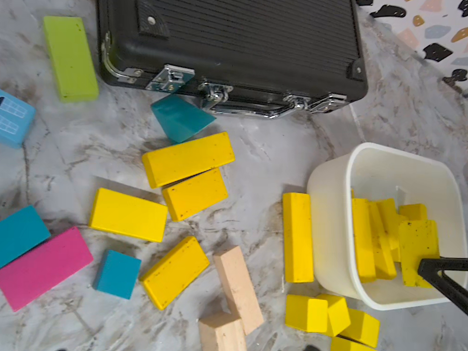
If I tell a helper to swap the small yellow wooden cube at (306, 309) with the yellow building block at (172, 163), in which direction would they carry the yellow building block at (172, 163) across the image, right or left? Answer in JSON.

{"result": "right"}

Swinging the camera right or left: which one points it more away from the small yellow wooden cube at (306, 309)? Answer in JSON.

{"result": "left"}

